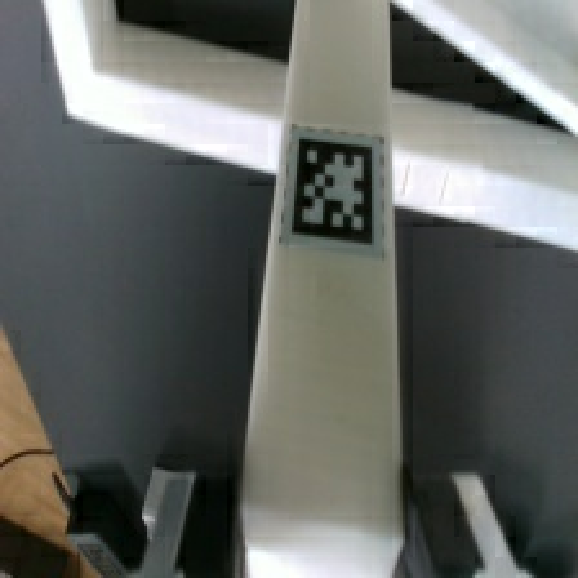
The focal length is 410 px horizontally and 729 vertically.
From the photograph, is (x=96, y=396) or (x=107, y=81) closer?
(x=107, y=81)

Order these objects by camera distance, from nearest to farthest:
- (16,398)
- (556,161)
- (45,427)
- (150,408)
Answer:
(556,161), (150,408), (45,427), (16,398)

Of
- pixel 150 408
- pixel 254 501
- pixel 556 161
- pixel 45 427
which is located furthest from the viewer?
pixel 45 427

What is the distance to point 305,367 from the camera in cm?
8.4

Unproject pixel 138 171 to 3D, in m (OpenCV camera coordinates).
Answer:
(-0.109, -0.044, 0.286)

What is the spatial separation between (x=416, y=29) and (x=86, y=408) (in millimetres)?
395

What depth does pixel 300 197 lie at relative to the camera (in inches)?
3.81

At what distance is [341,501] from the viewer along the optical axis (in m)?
0.08

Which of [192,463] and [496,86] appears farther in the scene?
[192,463]

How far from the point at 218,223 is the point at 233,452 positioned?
187 mm

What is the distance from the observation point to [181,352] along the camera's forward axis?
37.0 centimetres

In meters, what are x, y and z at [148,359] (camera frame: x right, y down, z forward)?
(-0.136, 0.040, 0.382)

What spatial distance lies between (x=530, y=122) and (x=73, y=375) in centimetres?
41.3

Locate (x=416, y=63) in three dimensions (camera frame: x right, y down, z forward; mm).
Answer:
(67, -68, 222)

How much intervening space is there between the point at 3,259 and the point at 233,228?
0.691 ft

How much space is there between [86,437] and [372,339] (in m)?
0.47

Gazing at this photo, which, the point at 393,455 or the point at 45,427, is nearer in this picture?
the point at 393,455

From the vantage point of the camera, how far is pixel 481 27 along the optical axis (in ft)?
0.62

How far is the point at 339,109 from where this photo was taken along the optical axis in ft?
0.35

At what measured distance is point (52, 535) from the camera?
1980 millimetres

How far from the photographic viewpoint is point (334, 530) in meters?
0.08

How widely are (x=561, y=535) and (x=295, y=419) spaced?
0.44 meters

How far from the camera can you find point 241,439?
419 mm
